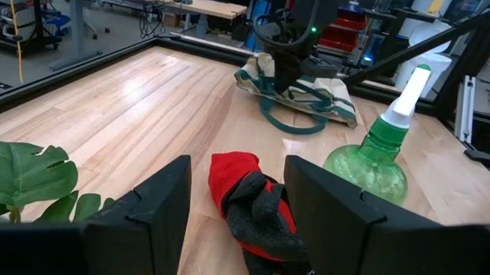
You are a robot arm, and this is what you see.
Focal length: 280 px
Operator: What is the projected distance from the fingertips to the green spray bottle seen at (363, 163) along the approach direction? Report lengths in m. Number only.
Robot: 0.162
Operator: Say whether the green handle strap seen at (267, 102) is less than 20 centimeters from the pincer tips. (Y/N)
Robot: N
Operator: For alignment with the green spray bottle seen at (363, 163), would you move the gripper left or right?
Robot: right
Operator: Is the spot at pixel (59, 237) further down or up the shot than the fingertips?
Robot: down
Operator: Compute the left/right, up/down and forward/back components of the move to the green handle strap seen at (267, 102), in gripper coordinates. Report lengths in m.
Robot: 0.088 right, 0.093 down, 0.416 forward
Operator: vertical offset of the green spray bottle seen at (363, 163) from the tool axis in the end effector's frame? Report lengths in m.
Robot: 0.085 down
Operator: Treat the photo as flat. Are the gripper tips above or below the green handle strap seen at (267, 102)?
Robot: below
